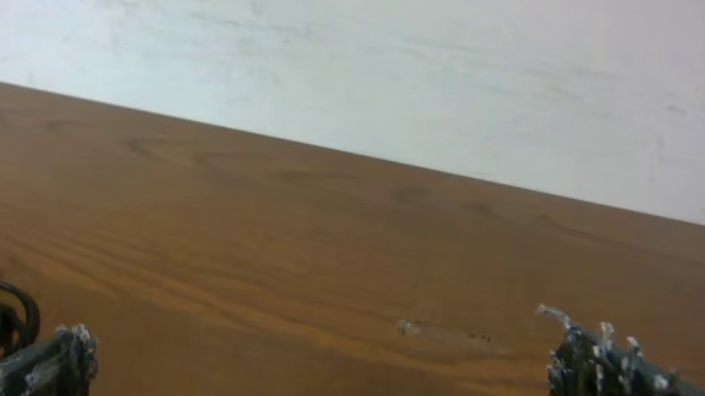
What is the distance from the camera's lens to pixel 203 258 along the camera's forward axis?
38.2 centimetres

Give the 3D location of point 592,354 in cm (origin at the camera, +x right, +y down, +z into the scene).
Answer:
(4.2, 2.8, 8.6)

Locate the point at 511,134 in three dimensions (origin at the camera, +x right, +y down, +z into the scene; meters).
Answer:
(0.193, -0.077, 0.592)

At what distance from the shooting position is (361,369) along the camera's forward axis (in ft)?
1.020

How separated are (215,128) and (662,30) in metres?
0.528

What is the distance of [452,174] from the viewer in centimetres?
60.8

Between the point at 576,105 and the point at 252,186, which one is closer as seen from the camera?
the point at 252,186

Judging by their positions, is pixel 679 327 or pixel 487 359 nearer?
pixel 487 359

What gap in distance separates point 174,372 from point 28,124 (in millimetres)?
445

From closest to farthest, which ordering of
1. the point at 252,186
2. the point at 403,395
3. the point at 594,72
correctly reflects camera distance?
1. the point at 403,395
2. the point at 252,186
3. the point at 594,72

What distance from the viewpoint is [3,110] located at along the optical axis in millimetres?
574

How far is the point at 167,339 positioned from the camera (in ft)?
0.993

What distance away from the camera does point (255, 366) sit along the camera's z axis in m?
0.297

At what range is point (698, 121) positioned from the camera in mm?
558

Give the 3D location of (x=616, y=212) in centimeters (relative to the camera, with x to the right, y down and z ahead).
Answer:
(31.6, 1.8, 59.0)

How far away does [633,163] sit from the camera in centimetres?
58.9

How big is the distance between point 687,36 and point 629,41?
0.053 m

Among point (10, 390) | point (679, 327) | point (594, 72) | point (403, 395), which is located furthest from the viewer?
point (594, 72)

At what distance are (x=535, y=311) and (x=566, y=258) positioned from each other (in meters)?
0.106

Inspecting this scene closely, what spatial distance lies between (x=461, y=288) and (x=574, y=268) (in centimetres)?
13.3

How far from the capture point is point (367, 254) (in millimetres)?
428

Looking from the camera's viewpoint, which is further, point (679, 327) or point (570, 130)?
point (570, 130)

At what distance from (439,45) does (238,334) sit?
1.326 ft
